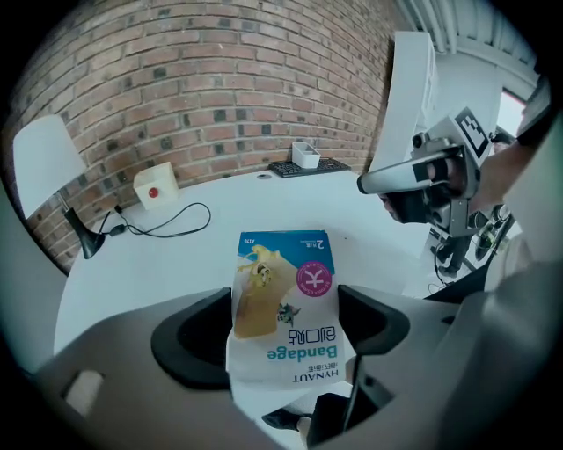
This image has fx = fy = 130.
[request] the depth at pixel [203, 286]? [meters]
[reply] 0.18
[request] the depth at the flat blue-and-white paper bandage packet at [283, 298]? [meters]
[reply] 0.10
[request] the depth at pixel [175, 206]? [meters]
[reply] 0.33
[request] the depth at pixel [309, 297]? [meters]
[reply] 0.10
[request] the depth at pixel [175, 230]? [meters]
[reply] 0.26
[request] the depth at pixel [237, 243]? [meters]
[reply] 0.25
